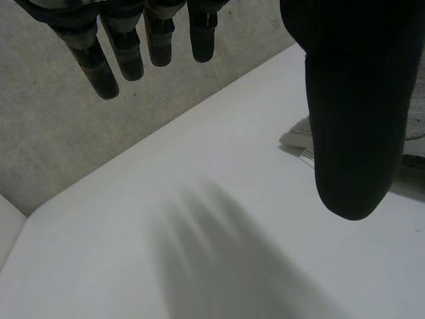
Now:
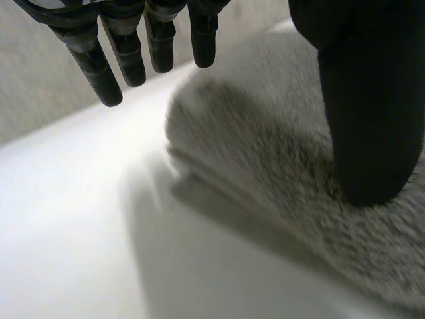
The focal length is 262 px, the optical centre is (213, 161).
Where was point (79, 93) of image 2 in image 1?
[143, 121]
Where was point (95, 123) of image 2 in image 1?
[169, 146]
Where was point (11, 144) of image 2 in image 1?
[90, 176]
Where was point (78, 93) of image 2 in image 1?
[142, 121]
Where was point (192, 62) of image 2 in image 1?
[240, 78]
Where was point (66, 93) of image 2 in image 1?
[133, 122]
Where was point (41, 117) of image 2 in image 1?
[112, 148]
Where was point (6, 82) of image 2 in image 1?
[83, 120]
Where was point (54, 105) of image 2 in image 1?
[123, 135]
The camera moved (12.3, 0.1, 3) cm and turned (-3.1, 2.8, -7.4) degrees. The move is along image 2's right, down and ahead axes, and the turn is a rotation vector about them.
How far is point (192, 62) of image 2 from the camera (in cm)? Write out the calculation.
Same point in image 1: (240, 78)
Lens distortion: small
With the camera's turn undone = (240, 78) rotated by (3.1, -2.8, 7.4) degrees = (239, 66)
Disparity in x = 239 - 192 = 47 px
Pixels from centre = 239 - 213 = 26 px
Depth = (focal length · move right - pixels from centre · move ahead) / disparity = (262 · 12.3 - 26 · 3) / 47 = (3222.6 - 78) / 47 = 3144.6 / 47 = 66.9 cm
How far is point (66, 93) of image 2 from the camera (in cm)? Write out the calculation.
Same point in image 1: (133, 122)
Lens distortion: small
With the camera's turn undone = (133, 122) rotated by (3.1, -2.8, 7.4) degrees = (125, 96)
Disparity in x = 125 - 66 = 59 px
Pixels from centre = 125 - 213 = -88 px
Depth = (focal length · move right - pixels from centre · move ahead) / disparity = (262 · 12.3 - (-88) · 3) / 59 = (3222.6 - (-264)) / 59 = 3486.6 / 59 = 59.1 cm
